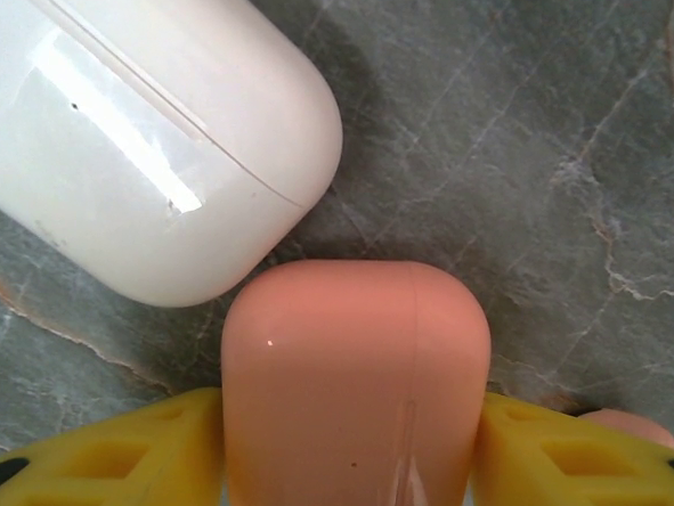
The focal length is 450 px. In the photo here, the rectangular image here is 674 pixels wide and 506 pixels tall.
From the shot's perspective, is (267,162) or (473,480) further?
(473,480)

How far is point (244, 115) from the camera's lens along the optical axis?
0.183ft

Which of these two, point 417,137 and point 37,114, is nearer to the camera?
point 37,114

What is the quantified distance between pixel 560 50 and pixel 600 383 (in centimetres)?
6.7

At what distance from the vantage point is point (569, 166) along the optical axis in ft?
0.252

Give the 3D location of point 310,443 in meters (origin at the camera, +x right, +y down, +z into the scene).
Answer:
(-0.004, 0.030, 0.072)

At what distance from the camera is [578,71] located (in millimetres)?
71

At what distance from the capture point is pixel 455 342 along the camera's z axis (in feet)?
0.226

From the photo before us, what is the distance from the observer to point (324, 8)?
0.221 ft

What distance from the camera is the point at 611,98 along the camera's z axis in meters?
0.073

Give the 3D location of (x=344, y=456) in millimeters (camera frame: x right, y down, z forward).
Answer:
(1, 33, 72)

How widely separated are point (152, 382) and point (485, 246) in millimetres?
70

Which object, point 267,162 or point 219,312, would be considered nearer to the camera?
point 267,162

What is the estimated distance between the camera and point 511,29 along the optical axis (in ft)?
0.226

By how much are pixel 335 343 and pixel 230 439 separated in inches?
1.06

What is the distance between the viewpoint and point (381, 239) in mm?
81

